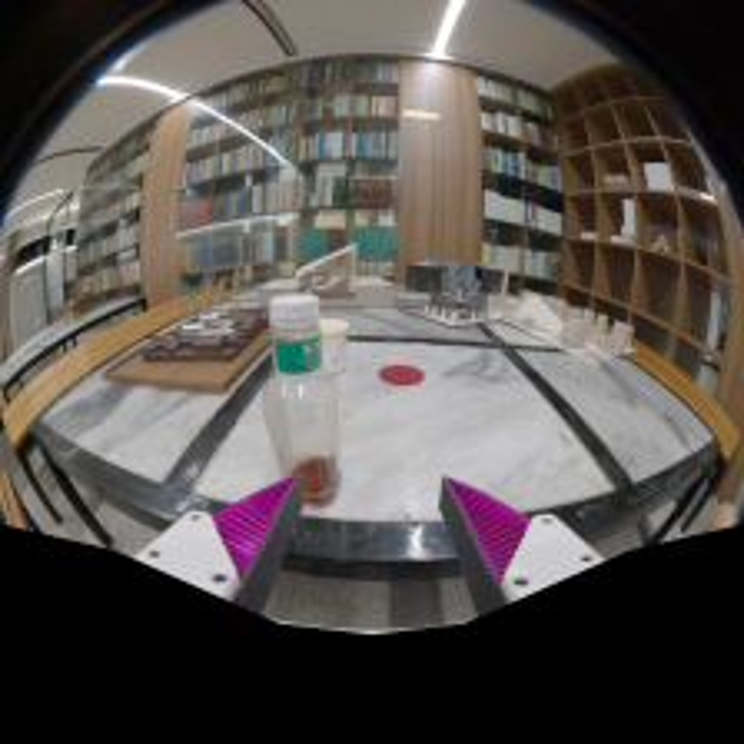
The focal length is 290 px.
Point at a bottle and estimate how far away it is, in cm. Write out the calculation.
Position in the image: (300, 400)
Edges: (264, 400), (337, 400)
Size in pixels = 337 - 264 = 73 px
Actual size ≈ 6.2 cm
Depth = focal length · actual size / size in pixels = 290 · 6.2 / 73 = 24.6 cm
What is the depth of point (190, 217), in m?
2.24
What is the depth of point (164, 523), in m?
0.22
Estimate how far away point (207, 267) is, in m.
2.46
